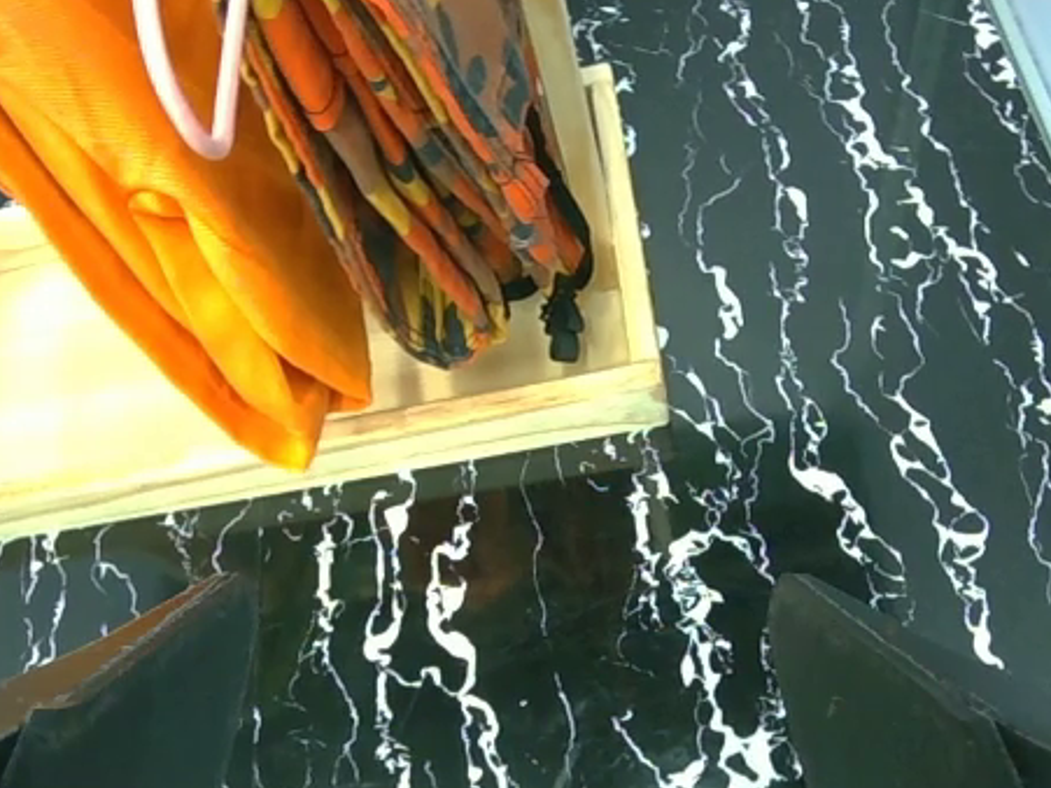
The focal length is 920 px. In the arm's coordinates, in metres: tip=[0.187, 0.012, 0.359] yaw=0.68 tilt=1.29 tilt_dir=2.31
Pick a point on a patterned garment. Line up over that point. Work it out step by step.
Patterned garment: at (388, 47)
Where the gripper would land: (670, 786)
Gap right in the image ≈ -0.050 m
Gap up in the image ≈ 0.195 m
Image right, in the arm's axes = (cos(yaw), sin(yaw)) = (cos(0.68), sin(0.68)) = (0.778, 0.629)
Image up, in the arm's axes = (-sin(yaw), cos(yaw)) = (-0.629, 0.778)
Move = gap right · image right + gap up · image up = -0.050 · (0.778, 0.629) + 0.195 · (-0.629, 0.778) = (-0.162, 0.120) m
Target = tip + move = (0.187, 0.012) + (-0.162, 0.120) = (0.025, 0.132) m
Distance to move = √((-0.162)² + 0.120²) = 0.202 m
Lined up before the move (within 0.02 m)? 0.202 ≥ 0.02, so no
